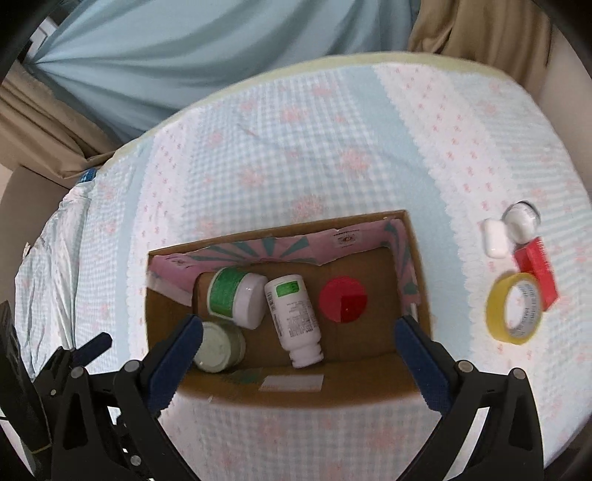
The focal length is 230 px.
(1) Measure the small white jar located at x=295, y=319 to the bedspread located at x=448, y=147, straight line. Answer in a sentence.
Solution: The real-world distance between the small white jar located at x=295, y=319 and the bedspread located at x=448, y=147 is approximately 35.4 cm.
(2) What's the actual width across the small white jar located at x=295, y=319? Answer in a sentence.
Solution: The small white jar located at x=295, y=319 is roughly 4.7 cm across.
